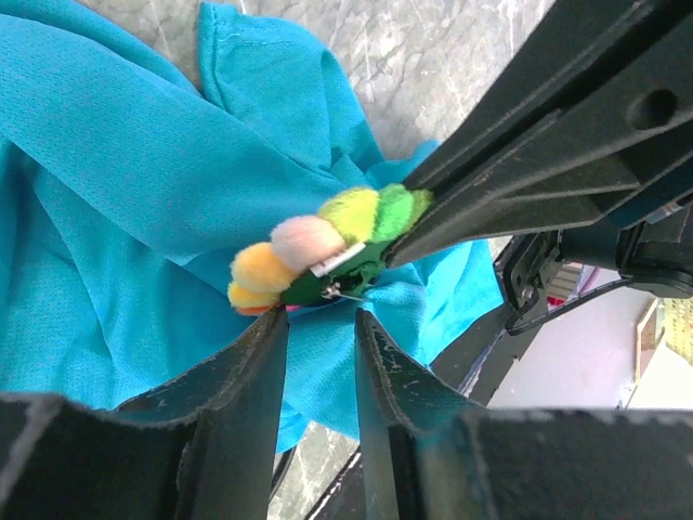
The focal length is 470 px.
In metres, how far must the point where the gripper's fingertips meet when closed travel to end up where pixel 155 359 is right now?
0.083

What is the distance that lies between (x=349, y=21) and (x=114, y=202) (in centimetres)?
16.9

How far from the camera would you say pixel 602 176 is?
0.139 meters

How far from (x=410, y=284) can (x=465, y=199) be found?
0.070 m

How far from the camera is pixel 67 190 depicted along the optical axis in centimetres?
15.8

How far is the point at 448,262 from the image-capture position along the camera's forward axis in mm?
259

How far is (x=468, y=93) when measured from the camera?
13.08 inches

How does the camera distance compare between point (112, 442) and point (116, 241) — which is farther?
point (116, 241)

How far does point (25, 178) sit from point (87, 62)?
45 mm

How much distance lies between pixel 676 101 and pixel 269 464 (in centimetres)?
12.3

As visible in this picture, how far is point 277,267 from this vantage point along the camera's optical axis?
0.410ft

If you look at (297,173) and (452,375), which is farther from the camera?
(452,375)

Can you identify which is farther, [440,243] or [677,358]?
[677,358]

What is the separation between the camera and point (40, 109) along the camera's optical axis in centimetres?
13.0

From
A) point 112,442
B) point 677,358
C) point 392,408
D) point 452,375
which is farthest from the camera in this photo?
point 677,358

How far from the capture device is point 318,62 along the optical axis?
8.60 inches

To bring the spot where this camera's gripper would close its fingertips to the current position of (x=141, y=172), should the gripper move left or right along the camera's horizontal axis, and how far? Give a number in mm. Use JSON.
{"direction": "left", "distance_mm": 58}

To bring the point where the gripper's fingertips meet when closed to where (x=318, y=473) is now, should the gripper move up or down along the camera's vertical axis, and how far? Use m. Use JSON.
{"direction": "down", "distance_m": 0.124}

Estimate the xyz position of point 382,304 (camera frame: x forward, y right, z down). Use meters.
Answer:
(0.184, 0.014, 0.018)

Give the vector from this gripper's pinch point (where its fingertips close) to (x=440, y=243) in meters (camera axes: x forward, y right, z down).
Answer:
(0.001, 0.038, -0.024)

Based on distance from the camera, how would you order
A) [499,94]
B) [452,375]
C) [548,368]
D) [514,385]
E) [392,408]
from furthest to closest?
[548,368], [514,385], [452,375], [499,94], [392,408]

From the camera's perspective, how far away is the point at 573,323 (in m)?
0.554

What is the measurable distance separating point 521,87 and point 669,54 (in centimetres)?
3.1

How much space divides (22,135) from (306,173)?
0.108m

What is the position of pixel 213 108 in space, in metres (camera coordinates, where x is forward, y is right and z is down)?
(0.170, -0.049, -0.055)

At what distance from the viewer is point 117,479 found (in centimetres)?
4.2

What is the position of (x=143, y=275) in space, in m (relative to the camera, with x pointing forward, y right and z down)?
(0.179, -0.078, 0.006)
